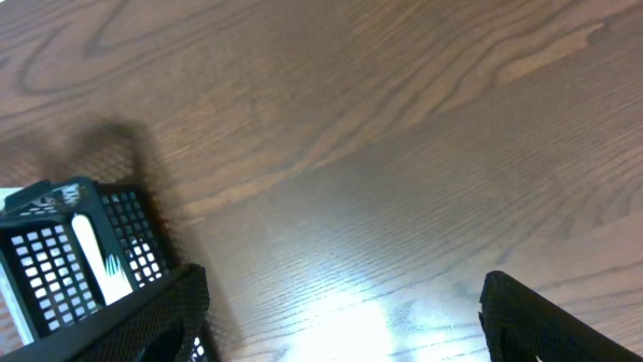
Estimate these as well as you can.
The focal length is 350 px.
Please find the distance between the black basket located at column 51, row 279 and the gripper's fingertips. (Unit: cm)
44.9 cm
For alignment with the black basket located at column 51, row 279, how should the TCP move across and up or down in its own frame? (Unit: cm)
left 32.8 cm, then down 20.6 cm
